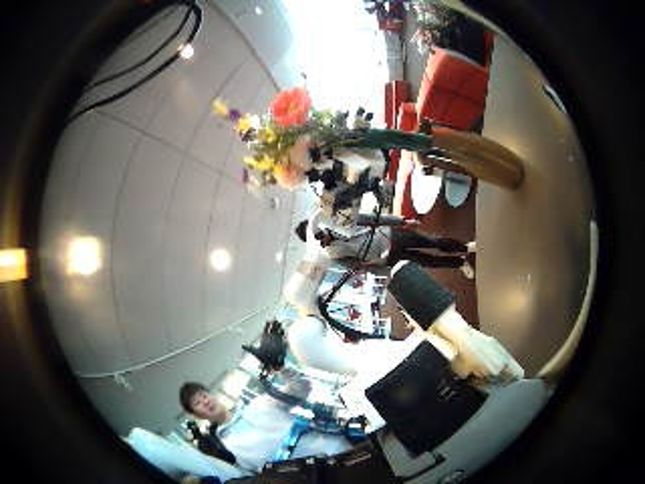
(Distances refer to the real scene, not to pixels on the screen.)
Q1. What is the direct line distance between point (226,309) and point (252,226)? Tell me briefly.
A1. ~1.46 m

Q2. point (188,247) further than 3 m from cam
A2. no

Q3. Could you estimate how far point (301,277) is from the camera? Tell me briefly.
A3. 0.41 m or so.

